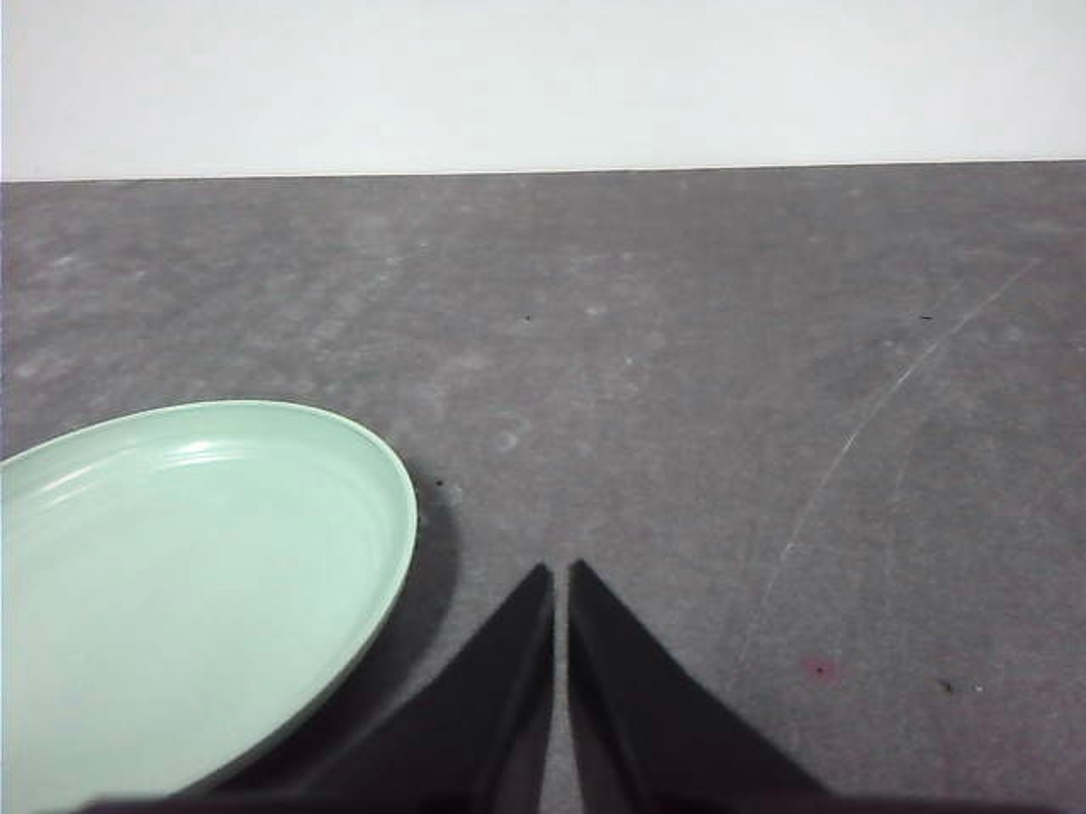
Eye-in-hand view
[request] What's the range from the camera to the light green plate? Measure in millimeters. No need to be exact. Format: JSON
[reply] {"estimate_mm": 289}
